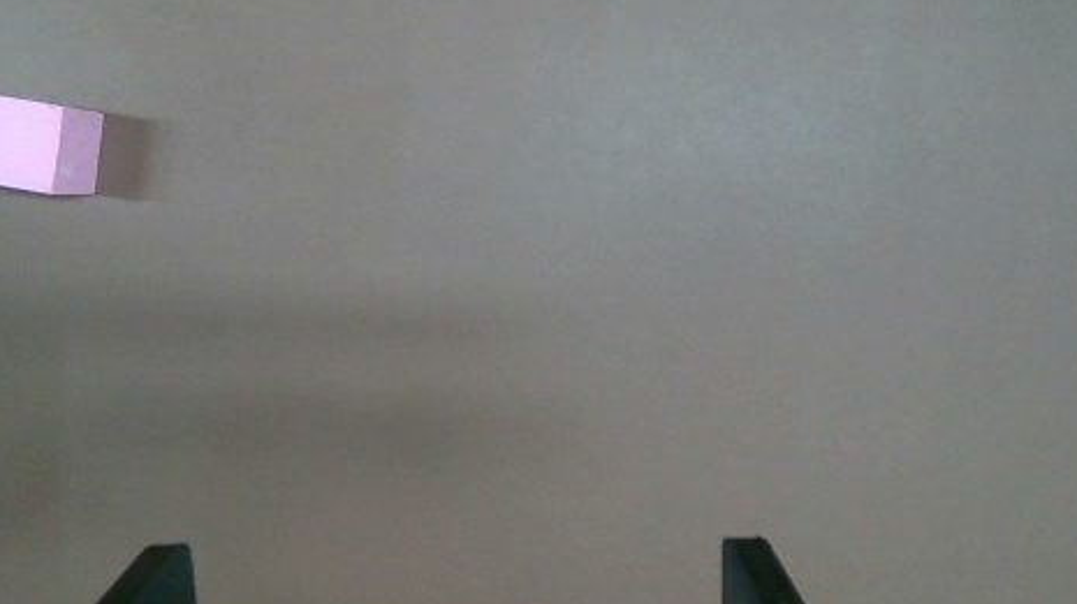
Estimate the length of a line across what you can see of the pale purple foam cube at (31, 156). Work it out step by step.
Actual size ~ 6.0 cm
Opposite edges: (26, 191), (39, 101)
Size in the image = sqrt((39 - 26)**2 + (191 - 101)**2) = 91 px
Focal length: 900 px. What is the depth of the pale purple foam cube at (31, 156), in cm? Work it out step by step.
Distance = focal length * actual size / size in the image = 900 * 6.0 / 91 = 59.3 cm
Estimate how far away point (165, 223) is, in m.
0.653
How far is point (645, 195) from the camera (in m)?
0.639
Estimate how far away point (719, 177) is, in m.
0.637
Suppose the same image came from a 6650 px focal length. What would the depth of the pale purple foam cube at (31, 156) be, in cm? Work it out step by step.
Distance = focal length * actual size / size in the image = 6650 * 6.0 / 91 = 438.5 cm
